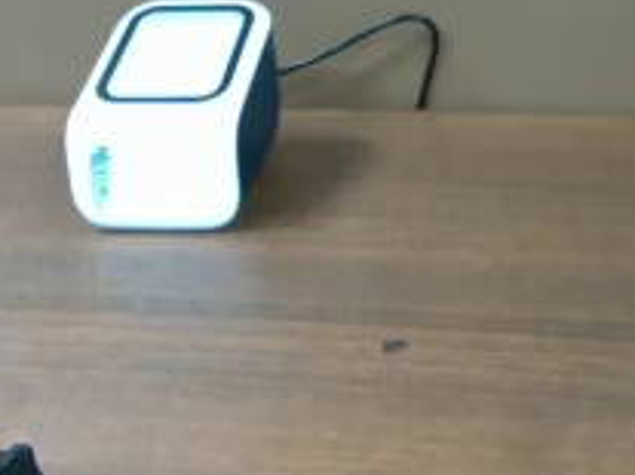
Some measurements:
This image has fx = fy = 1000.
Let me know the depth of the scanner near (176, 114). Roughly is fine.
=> 52 centimetres
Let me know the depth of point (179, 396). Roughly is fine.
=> 42 centimetres
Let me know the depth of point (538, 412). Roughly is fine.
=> 38 centimetres
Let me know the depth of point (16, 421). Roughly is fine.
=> 42 centimetres
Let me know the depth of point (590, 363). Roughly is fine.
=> 40 centimetres
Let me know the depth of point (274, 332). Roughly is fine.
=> 45 centimetres
